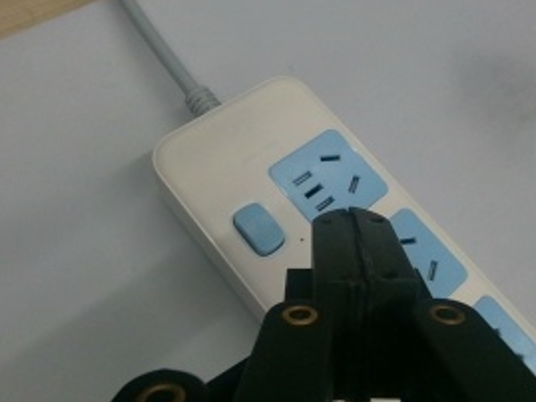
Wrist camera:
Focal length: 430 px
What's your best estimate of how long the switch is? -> about 19 millimeters
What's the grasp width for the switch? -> about 13 millimeters
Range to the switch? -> about 147 millimeters
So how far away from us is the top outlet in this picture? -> about 159 millimeters
